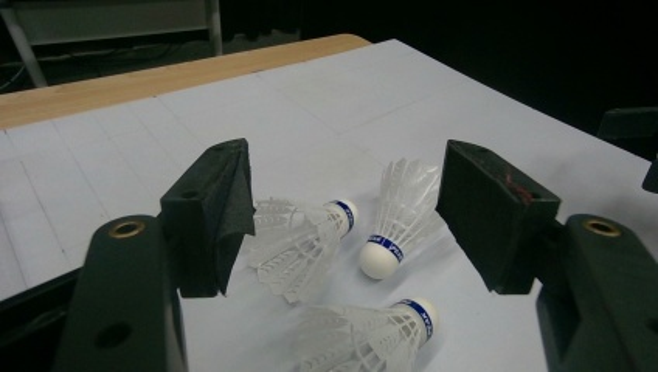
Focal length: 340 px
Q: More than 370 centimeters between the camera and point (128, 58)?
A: no
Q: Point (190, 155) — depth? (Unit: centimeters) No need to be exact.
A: 29
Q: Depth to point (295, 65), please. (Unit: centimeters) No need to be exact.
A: 44
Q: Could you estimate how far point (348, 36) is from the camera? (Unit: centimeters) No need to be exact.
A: 61
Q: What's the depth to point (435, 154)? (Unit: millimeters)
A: 344
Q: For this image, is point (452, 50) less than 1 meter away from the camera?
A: yes
